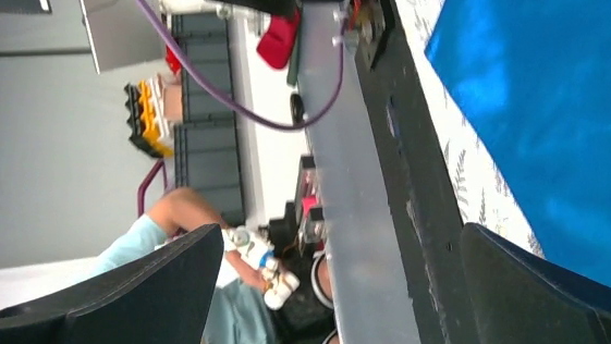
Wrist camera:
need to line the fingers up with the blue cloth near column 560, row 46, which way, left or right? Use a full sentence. To bring the tool in line with the blue cloth near column 560, row 46, nudge it right.
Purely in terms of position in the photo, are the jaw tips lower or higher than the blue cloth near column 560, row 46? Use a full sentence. In the photo, the jaw tips appear lower than the blue cloth near column 560, row 46.
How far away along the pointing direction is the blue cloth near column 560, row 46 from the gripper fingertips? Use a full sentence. The blue cloth near column 560, row 46 lies ahead of the gripper tips, along the gripper axis, by 68 mm.
